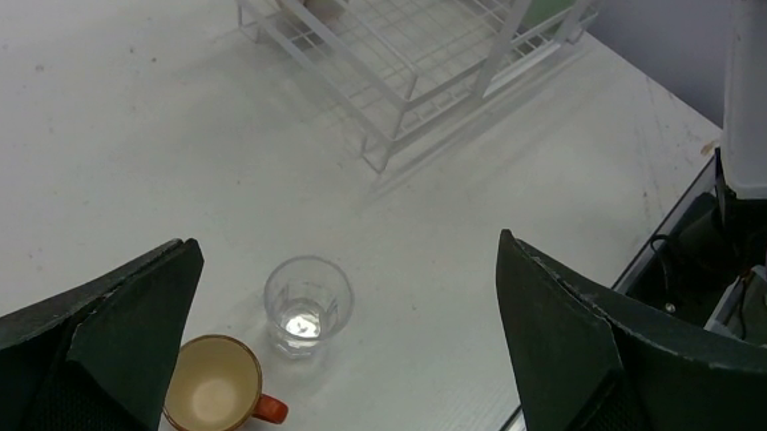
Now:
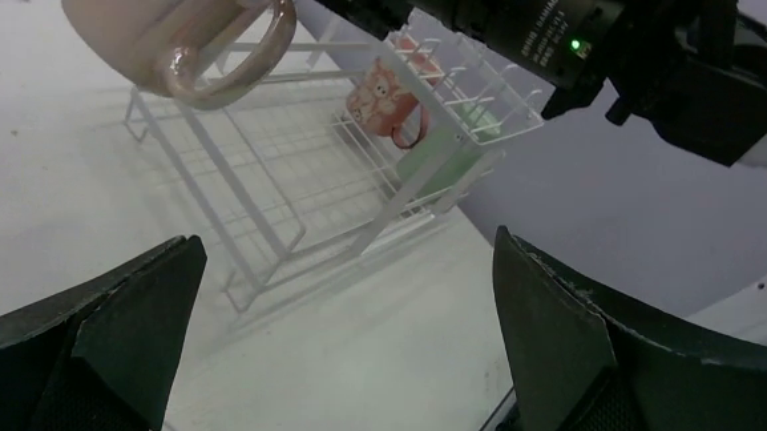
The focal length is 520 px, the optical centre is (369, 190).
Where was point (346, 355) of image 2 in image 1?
[488, 196]
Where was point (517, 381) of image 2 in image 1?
on the gripper
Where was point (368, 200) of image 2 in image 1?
[486, 45]
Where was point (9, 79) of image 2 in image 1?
[138, 15]
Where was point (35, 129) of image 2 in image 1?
[169, 53]
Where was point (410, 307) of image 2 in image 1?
[549, 143]
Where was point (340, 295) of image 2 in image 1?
[474, 143]
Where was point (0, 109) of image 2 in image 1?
[138, 43]
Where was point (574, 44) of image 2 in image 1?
out of view
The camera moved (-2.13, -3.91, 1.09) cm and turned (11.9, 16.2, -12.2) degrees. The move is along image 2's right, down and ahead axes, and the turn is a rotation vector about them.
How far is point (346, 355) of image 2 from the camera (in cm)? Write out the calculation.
Same point in image 1: (488, 196)
Lens distortion: small
With the camera's turn undone = (488, 196) rotated by (-11.9, -16.2, 12.2) degrees = (325, 314)
Shift in y = 314 - 355 = -41 px
Pixels from centre = 314 - 190 = 124 px
Depth = (focal length * move down - pixels from centre * move ahead) / shift = (520 * (-3.91) - 124 * 1.09) / (-41) = (-2033.2 - 135.16) / (-41) = -2168.36 / (-41) = 52.9 cm
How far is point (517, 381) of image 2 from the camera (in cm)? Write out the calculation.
Same point in image 1: it moves with the camera, so can't triangulate
Estimated depth: about 12.6 cm
